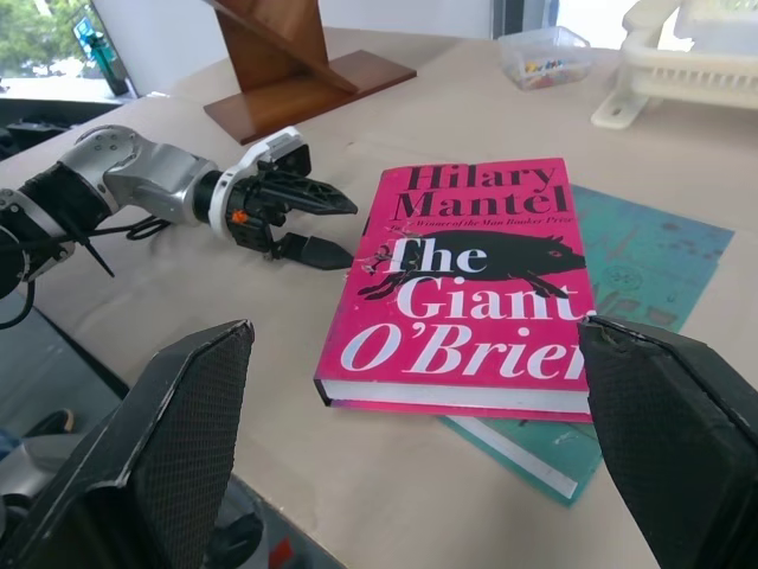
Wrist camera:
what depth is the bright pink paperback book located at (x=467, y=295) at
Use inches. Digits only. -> 11.2
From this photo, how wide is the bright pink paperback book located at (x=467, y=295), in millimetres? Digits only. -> 151
